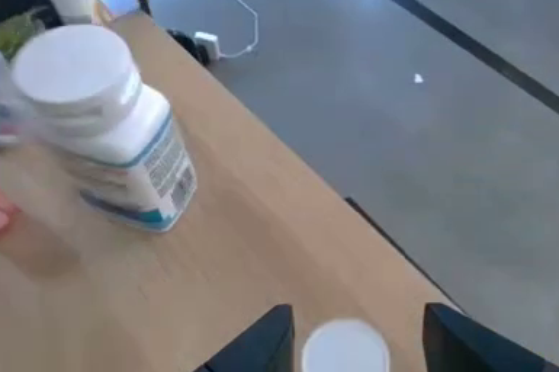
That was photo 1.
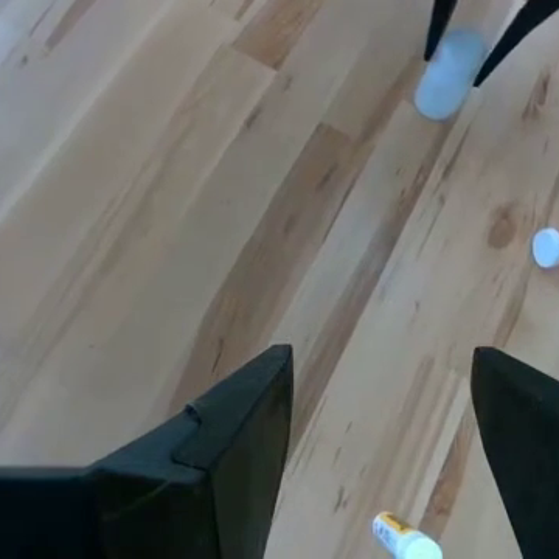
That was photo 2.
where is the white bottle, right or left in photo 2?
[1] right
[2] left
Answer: 1
